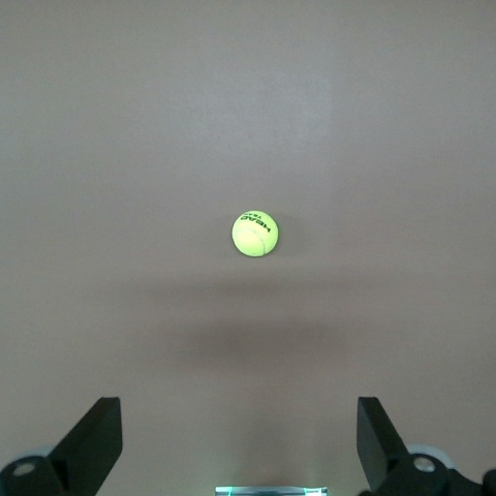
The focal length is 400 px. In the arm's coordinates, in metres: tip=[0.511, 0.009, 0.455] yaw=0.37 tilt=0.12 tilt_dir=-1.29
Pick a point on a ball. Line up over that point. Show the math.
Ball: at (254, 234)
Where the gripper would land: (261, 238)
Error right in the image ≈ -0.009 m
Error up in the image ≈ 0.007 m
Image right, in the arm's axes = (cos(yaw), sin(yaw)) = (cos(0.37), sin(0.37)) = (0.932, 0.362)
Image up, in the arm's axes = (-sin(yaw), cos(yaw)) = (-0.362, 0.932)
Move = error right × image right + error up × image up = -0.009 × (0.932, 0.362) + 0.007 × (-0.362, 0.932) = (-0.011, 0.003) m
Goal = tip + move = (0.511, 0.009) + (-0.011, 0.003) = (0.500, 0.012) m
Distance to move = √((-0.011)² + 0.003²) = 0.011 m
Already lined up (within 0.02 m)? 0.011 < 0.02, so yes
